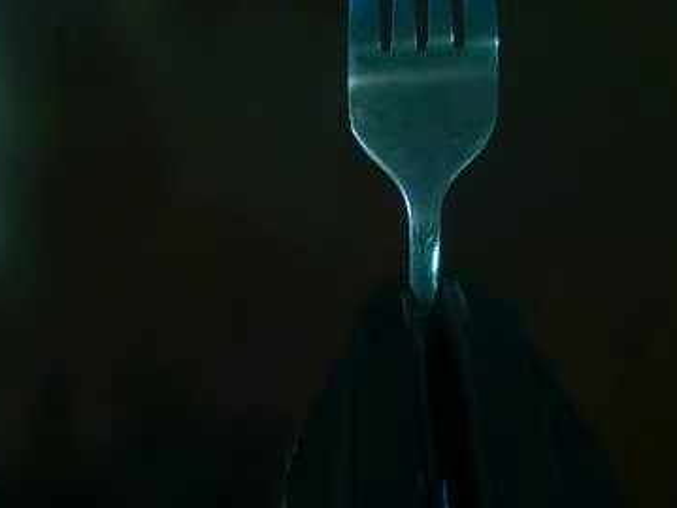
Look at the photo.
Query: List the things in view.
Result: A fork and the dark gripper fingers holding it are in view.
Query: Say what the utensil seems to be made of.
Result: Shiny metal
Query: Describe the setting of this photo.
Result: It is a very dark, blurry scene with no clear surface visible.
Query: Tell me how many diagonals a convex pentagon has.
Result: A convex pentagon has five diagonals.
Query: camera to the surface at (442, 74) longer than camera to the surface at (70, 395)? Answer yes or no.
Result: no
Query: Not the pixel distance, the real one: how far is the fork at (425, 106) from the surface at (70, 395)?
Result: 210 mm
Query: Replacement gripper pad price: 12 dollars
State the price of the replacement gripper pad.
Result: 12 dollars
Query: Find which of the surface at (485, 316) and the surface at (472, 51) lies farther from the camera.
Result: the surface at (472, 51)
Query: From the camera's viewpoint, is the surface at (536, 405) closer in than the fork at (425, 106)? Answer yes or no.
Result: yes
